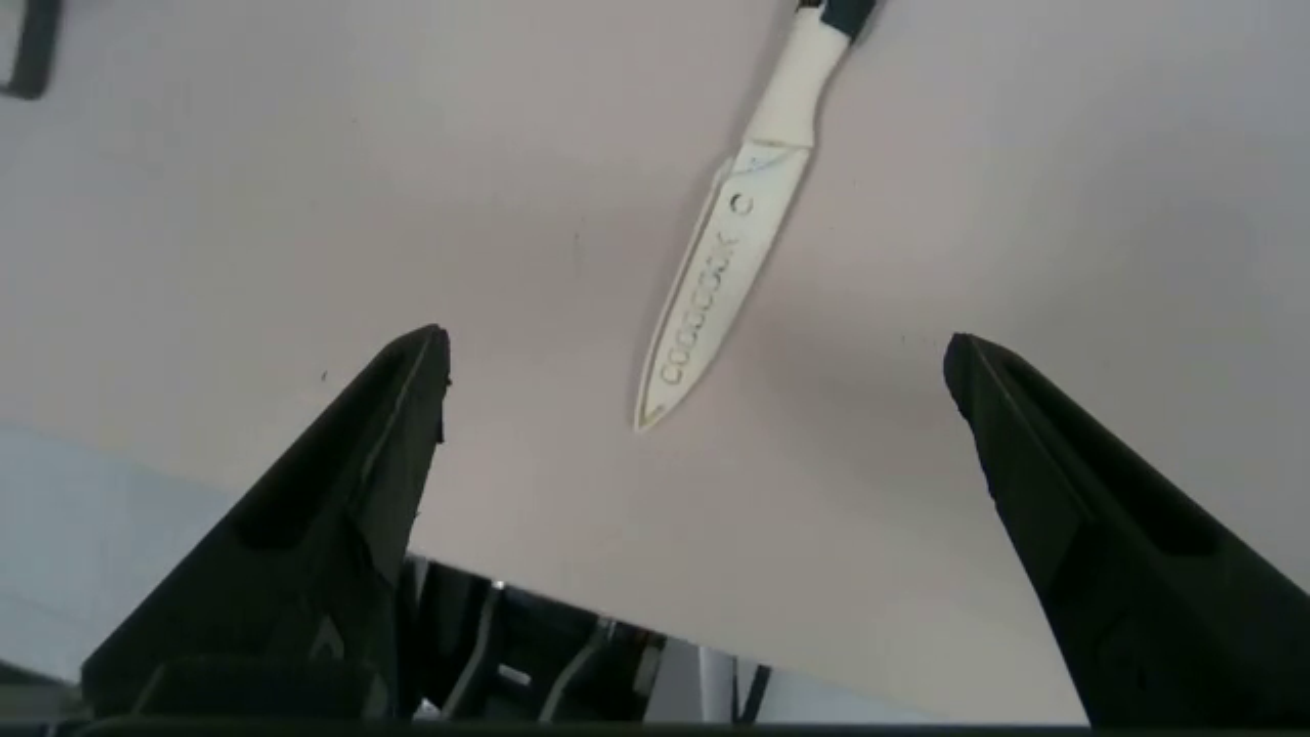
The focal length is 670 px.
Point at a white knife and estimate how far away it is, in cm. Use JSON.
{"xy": [721, 277], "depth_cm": 24.9}
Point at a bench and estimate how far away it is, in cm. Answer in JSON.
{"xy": [308, 185], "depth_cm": 27.9}
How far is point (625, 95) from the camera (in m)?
0.256
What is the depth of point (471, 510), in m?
0.271
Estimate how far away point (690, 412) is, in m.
0.255
